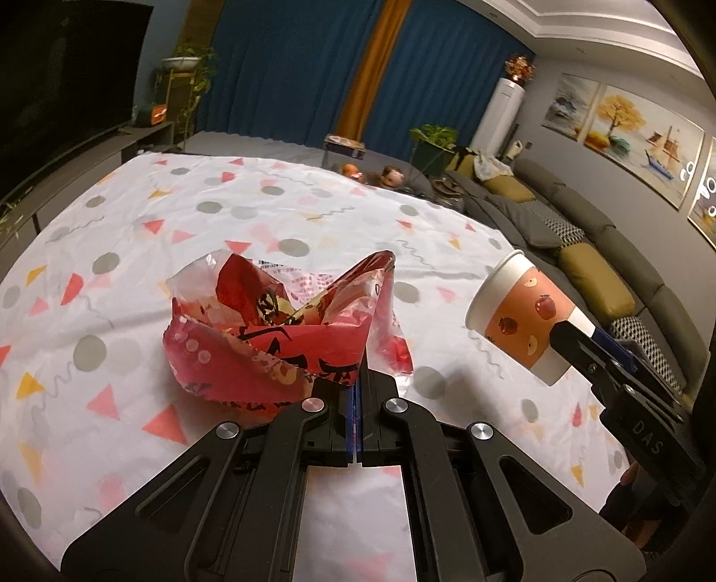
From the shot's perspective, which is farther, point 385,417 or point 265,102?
point 265,102

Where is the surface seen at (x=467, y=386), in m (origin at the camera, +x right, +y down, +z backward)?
(0.097, 0.087, -0.210)

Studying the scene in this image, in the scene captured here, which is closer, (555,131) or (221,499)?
(221,499)

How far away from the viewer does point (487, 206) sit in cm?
178.5

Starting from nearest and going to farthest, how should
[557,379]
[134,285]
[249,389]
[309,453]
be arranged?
[309,453] < [249,389] < [557,379] < [134,285]

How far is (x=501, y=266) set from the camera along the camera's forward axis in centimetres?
16.2

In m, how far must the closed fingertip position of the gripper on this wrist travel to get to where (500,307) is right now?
0.10

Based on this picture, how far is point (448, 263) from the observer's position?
0.35 meters

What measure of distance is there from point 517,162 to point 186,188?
3.11 meters

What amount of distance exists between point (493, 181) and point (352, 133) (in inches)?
64.52

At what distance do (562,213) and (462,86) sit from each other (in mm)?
1935

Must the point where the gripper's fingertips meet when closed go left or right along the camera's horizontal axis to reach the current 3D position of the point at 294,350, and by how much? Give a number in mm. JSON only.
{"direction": "left", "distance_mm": 22}

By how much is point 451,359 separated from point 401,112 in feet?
10.54

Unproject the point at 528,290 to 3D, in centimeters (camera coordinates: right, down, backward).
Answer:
(11.0, 0.3, -14.8)

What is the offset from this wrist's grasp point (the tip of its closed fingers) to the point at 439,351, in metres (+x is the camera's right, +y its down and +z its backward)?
(0.075, 0.024, -0.100)

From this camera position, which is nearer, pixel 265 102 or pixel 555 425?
pixel 555 425

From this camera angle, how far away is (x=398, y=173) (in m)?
1.24

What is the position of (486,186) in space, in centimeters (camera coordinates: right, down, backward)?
(123.8, -92.9, -223.6)

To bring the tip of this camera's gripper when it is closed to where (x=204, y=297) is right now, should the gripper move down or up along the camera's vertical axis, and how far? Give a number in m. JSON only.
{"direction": "up", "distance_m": 0.028}

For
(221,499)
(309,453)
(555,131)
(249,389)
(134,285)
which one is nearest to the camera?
(221,499)

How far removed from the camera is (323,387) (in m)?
0.09

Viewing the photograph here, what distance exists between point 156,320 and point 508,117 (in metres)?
3.55

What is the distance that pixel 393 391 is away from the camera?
0.303 ft

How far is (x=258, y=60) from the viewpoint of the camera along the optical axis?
81.08 inches

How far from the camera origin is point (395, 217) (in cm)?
40.6

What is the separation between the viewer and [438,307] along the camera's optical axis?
278 millimetres

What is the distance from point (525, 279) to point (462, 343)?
0.11m
